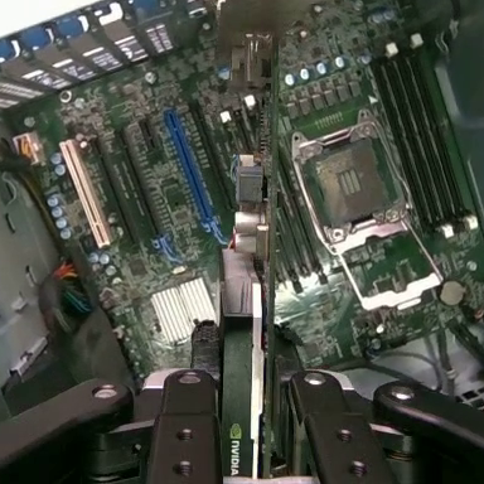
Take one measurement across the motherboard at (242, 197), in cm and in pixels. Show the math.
Real span: about 30.6 cm
Edge pixels: (85, 257), (447, 120)
Apparent span = sqrt((447 - 85)^2 + (257 - 120)^2) = 387 px
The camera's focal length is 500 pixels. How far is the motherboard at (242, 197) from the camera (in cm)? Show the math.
Distance from the camera = focal length * real span / apparent span = 500 * 30.6 / 387 = 39.5 cm
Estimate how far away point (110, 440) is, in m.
0.093
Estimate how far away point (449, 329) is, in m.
0.417
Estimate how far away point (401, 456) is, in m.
0.095
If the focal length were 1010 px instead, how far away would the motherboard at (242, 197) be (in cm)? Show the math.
Distance from the camera = focal length * real span / apparent span = 1010 * 30.6 / 387 = 79.9 cm
